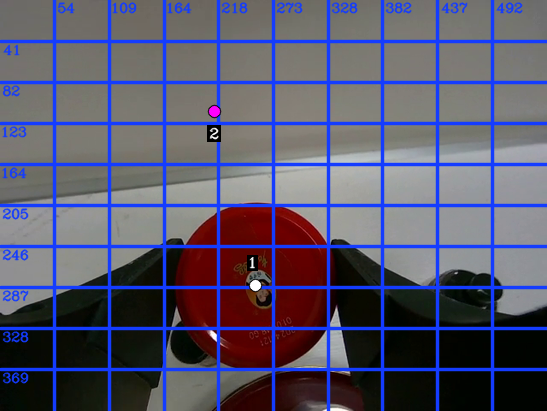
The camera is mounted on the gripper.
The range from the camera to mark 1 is 13 centimetres.
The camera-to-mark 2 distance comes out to 43 centimetres.
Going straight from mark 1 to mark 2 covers 34 centimetres.
